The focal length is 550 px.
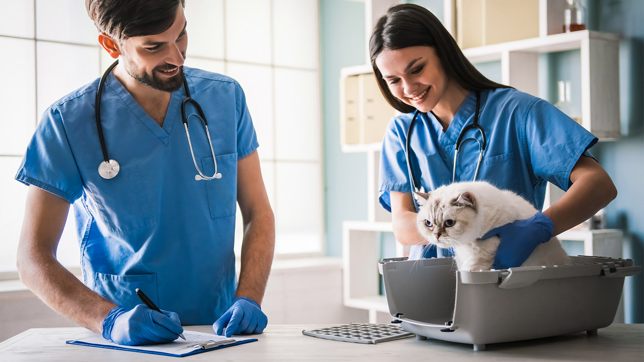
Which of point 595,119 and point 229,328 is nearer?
point 229,328

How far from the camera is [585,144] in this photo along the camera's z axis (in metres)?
1.34

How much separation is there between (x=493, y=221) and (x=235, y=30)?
2911 millimetres

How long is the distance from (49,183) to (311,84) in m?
2.85

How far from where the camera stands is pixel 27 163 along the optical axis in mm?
1403

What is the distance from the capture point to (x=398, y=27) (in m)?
1.49

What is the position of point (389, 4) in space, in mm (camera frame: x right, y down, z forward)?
(397, -1039, 3232)

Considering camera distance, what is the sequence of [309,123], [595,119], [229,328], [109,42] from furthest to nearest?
[309,123], [595,119], [109,42], [229,328]

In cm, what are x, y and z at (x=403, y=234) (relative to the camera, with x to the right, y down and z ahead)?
(23, 15, 155)

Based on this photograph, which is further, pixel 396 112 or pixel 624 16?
pixel 396 112

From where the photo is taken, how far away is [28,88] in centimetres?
297

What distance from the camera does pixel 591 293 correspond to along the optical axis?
1.15 meters

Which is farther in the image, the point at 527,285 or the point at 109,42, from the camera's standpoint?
the point at 109,42

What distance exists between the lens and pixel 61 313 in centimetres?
132

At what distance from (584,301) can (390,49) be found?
791mm

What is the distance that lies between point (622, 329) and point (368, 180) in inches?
81.4

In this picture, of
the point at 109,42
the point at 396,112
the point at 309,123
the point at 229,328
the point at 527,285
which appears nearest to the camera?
the point at 527,285

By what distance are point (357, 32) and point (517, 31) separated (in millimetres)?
1389

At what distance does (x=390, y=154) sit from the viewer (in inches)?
66.6

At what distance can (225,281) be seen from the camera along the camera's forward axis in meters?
1.58

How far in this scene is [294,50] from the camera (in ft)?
13.1

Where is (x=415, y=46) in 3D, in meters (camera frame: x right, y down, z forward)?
(0.25, -0.37, 1.49)

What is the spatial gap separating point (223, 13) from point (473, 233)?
2.90 m
